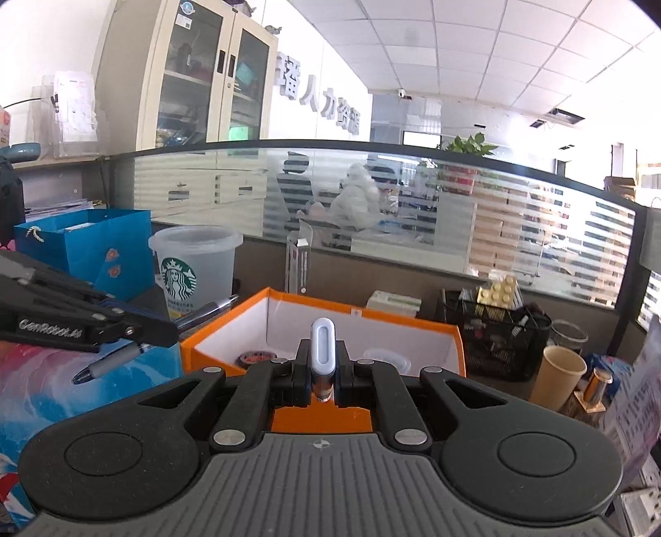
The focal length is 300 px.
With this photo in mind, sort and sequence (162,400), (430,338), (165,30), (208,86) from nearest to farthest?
1. (162,400)
2. (430,338)
3. (165,30)
4. (208,86)

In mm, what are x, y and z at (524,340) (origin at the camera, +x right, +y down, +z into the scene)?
(331, 106, 408)

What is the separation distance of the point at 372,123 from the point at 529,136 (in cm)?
282.2

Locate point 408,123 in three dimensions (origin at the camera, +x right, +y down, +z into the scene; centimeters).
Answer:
(148.5, -249.7, 450.8)

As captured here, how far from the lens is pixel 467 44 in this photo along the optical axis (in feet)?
7.220

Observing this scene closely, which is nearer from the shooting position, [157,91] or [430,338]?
[430,338]

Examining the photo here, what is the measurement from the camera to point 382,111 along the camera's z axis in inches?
178.58

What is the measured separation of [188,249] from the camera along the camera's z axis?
1.406 ft

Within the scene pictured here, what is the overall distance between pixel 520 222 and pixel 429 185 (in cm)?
18.3

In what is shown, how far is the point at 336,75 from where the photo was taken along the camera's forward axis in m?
3.152

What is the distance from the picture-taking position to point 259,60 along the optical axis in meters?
1.293

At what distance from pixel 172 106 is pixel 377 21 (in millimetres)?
2433

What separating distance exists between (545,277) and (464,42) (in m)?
3.079

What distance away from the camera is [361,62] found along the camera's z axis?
3282 millimetres

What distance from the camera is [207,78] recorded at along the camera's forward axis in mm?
1026

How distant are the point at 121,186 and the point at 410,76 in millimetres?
4099

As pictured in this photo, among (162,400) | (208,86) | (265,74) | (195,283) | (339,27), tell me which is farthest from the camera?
(339,27)

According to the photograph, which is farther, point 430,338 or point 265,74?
point 265,74

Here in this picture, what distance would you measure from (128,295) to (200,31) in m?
1.059

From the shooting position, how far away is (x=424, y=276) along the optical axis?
0.555 metres

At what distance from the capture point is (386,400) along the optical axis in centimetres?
7.1

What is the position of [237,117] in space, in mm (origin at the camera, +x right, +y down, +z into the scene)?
(-378, -741, 1284)

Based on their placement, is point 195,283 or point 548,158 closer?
point 195,283
